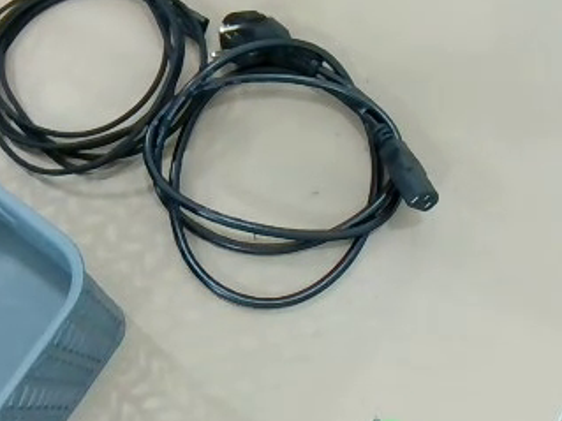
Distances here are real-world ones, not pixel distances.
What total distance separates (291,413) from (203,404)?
52 millimetres

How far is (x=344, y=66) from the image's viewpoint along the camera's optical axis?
43.1 centimetres

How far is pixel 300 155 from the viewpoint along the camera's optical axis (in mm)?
410

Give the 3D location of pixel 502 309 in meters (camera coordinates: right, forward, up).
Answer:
(0.140, 0.380, -0.059)

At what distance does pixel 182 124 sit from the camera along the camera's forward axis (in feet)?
1.348

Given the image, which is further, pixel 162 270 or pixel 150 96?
pixel 150 96

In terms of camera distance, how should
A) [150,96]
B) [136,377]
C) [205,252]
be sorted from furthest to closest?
1. [150,96]
2. [205,252]
3. [136,377]

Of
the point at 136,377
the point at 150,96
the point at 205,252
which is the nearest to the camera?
the point at 136,377

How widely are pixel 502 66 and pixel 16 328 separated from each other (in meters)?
0.376

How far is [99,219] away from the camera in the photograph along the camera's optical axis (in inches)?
15.66

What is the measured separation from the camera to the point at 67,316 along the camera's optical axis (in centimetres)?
25.9

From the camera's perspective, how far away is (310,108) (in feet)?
1.379

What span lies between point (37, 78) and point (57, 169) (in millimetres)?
82

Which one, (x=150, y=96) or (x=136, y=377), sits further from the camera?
(x=150, y=96)

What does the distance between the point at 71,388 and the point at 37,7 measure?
0.288 metres

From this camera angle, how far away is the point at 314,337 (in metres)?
0.375

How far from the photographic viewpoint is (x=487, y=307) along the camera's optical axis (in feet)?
1.247

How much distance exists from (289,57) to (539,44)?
19.0cm

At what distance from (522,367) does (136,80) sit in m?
0.317

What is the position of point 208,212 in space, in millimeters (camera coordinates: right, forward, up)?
(-42, 372, -1)

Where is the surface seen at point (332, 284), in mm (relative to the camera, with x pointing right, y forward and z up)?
(31, 385, -44)

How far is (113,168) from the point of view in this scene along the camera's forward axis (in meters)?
0.409

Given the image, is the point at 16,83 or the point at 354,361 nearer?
the point at 354,361
